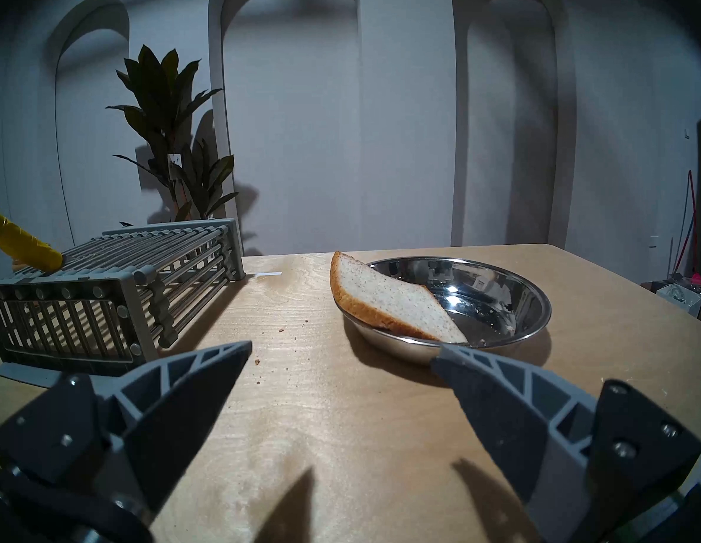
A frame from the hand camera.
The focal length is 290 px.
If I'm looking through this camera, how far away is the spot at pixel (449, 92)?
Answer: 1.418 meters
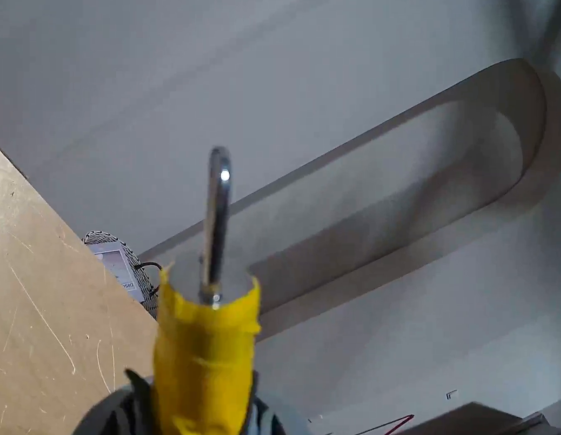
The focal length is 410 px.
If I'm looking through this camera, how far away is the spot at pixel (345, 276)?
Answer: 2.189 meters
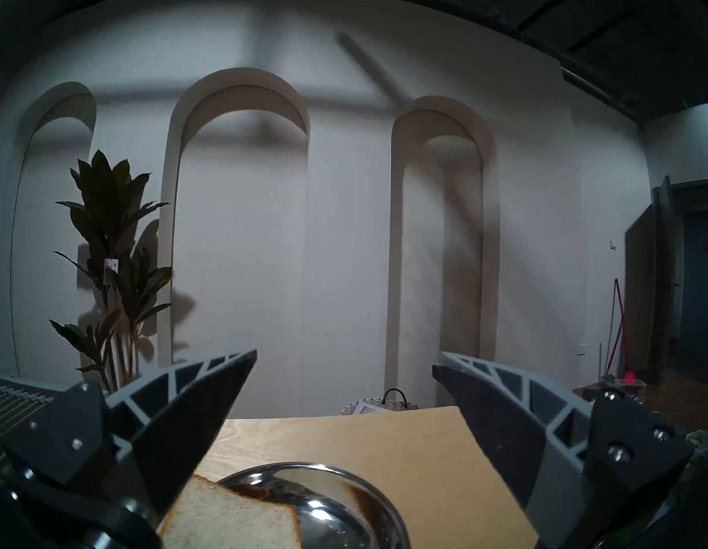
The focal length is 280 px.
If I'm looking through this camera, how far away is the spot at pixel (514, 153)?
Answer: 1.858 meters
